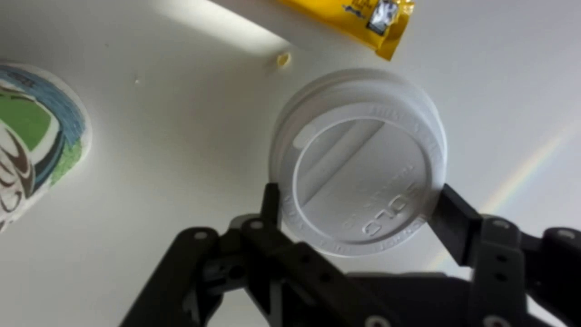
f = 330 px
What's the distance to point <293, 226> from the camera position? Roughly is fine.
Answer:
I'd estimate 0.17 m.
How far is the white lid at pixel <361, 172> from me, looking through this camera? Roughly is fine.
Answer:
Maybe 0.16 m.
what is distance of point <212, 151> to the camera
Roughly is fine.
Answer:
That's 0.19 m.
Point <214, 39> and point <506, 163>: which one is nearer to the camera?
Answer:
Point <214, 39>, I think.
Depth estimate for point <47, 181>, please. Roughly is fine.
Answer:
0.14 m, roughly.
